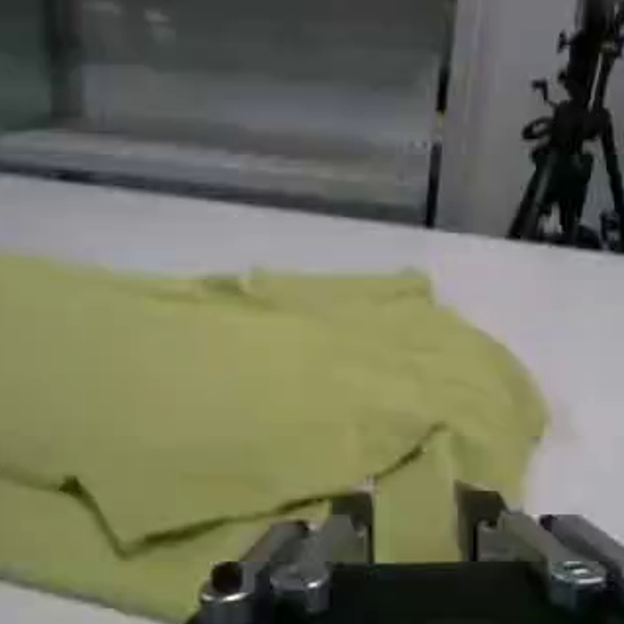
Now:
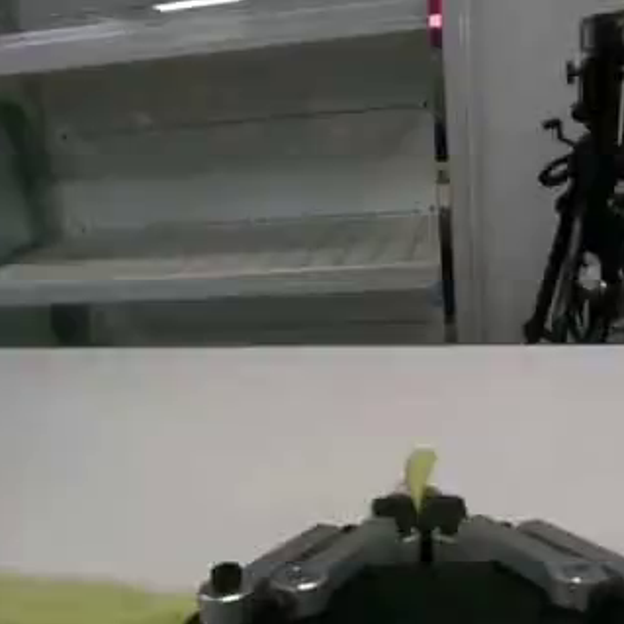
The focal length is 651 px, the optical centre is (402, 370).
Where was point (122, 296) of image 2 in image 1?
[141, 174]
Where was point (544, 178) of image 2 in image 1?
[526, 134]
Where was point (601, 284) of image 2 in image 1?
[558, 230]
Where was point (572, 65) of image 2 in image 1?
[564, 35]
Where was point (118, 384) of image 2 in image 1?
[174, 220]
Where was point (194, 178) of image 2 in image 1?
[213, 81]
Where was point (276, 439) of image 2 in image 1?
[300, 264]
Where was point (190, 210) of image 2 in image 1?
[205, 110]
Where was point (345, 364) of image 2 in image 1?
[349, 231]
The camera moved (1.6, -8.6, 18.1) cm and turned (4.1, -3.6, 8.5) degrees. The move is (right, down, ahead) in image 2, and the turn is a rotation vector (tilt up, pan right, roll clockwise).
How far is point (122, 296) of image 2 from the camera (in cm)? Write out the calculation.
Match in image 1: (141, 174)
Lens distortion: small
Corrected for the turn = (141, 174) rotated by (-4.1, 3.6, -8.5) degrees = (170, 263)
Shift in x = 170 - 122 = 48 px
Pixels from centre = 170 - 402 = -232 px
Depth = (focal length * move right - pixels from centre * move ahead) / shift = (651 * 1.6 - (-232) * 18.1) / 48 = (1041.6 - (-4199.2)) / 48 = 5240.8 / 48 = 109.2 cm
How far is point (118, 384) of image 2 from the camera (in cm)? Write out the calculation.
Match in image 1: (174, 220)
Lens distortion: small
Corrected for the turn = (174, 220) rotated by (-4.1, 3.6, -8.5) degrees = (206, 302)
Shift in x = 206 - 118 = 88 px
Pixels from centre = 206 - 402 = -196 px
Depth = (focal length * move right - pixels from centre * move ahead) / shift = (651 * 1.6 - (-196) * 18.1) / 88 = (1041.6 - (-3547.6)) / 88 = 4589.2 / 88 = 52.1 cm
